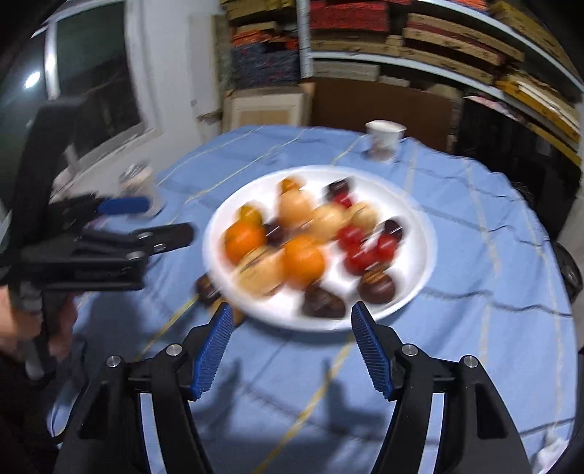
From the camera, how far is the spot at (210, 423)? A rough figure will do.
The estimated depth of the spot at (210, 423) from the camera is 13 centimetres.
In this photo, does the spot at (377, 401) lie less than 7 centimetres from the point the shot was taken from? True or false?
False.
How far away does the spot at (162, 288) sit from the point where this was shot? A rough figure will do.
The z-distance from the camera to the spot at (162, 288) is 23 centimetres.
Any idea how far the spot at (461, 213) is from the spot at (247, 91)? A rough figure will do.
The distance separating the spot at (461, 213) and the spot at (247, 91) is roughly 152 centimetres.
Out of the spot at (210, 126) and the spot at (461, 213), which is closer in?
Of the spot at (461, 213) and the spot at (210, 126), the one nearer the lens is the spot at (461, 213).
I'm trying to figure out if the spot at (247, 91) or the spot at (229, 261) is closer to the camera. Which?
From the camera's viewpoint, the closer of the spot at (247, 91) and the spot at (229, 261) is the spot at (229, 261).
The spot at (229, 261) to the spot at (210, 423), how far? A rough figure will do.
The distance from the spot at (229, 261) to the spot at (210, 423) is 16 centimetres.
